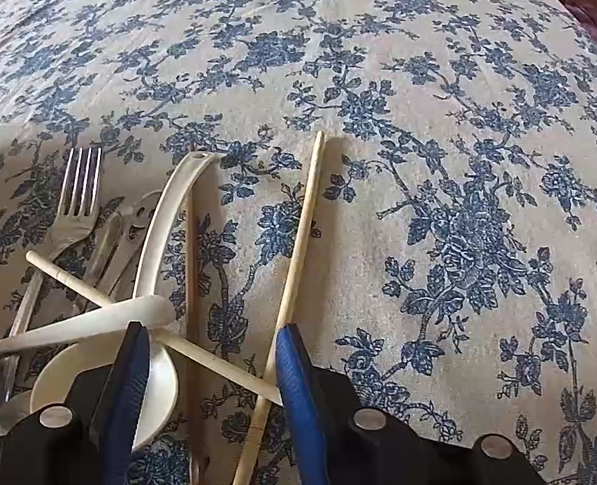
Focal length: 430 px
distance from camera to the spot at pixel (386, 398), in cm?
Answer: 15.8
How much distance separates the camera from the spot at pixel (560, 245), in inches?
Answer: 7.9
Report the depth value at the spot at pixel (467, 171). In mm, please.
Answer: 232
